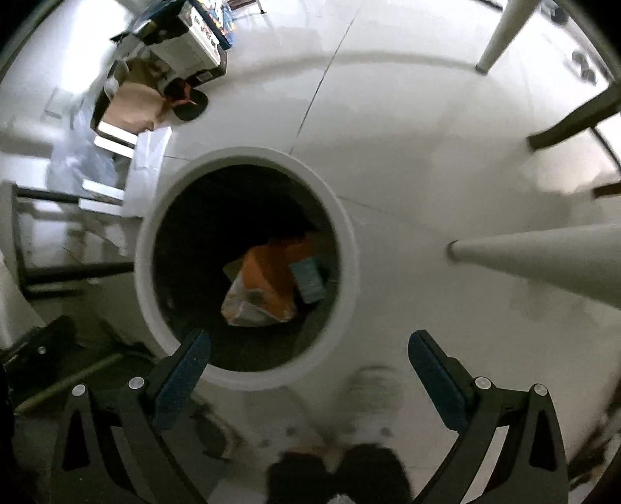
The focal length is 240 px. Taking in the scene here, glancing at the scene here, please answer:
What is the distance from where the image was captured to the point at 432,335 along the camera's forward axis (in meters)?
0.420

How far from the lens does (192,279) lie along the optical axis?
0.308 meters

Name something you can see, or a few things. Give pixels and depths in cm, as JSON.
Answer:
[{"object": "bluish carton", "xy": [309, 281], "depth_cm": 30.2}]

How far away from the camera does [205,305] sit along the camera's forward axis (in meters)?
0.312

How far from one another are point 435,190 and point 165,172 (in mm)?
640

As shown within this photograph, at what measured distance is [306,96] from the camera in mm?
443

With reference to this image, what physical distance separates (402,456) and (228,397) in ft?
1.567

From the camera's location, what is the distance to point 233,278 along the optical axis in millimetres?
356

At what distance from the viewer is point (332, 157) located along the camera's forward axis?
44.0cm

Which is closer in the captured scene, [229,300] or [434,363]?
[434,363]

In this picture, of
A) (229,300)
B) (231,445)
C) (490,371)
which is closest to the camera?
(229,300)

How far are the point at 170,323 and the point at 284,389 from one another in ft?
1.054

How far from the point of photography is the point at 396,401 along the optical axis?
17.07 inches

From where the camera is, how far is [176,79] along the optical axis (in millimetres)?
499

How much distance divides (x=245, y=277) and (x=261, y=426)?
17.79 inches

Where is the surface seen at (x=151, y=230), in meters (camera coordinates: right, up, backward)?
(-0.181, 0.038, -0.232)

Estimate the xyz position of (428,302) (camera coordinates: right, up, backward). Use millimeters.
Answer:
(232, -77, -420)

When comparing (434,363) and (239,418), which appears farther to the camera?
(239,418)
